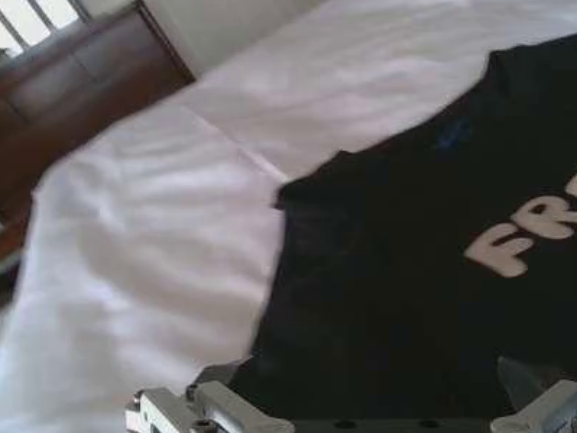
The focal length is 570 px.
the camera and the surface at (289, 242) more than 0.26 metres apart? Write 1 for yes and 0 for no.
1
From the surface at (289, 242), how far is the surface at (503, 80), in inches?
9.5 inches
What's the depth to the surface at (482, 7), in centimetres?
71.3 centimetres
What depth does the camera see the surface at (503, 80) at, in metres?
0.487 metres
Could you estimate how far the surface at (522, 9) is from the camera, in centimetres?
62.9 centimetres
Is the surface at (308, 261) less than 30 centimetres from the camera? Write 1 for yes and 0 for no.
0
